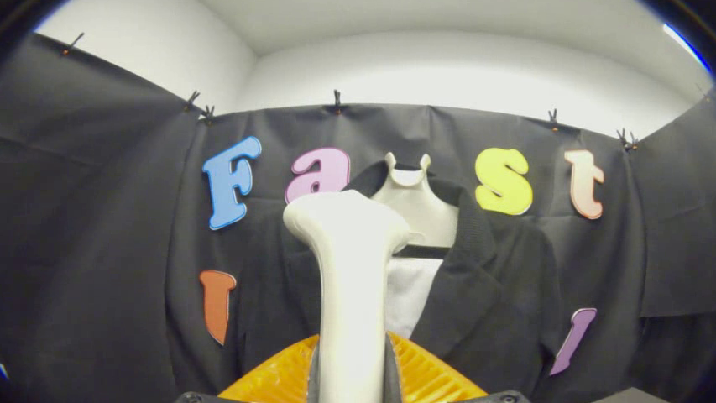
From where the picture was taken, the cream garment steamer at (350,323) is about 0.109 m away.
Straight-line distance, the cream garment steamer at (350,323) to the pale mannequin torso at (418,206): 0.248 m.
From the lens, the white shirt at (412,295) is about 0.276 m away.
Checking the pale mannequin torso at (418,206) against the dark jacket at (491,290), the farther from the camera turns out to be the pale mannequin torso.
